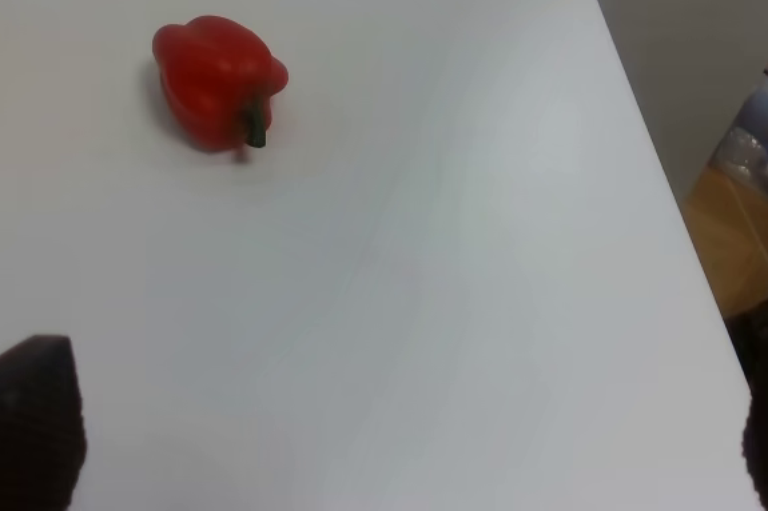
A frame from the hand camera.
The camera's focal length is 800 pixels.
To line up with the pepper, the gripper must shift left.
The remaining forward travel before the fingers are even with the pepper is 11.5 inches.
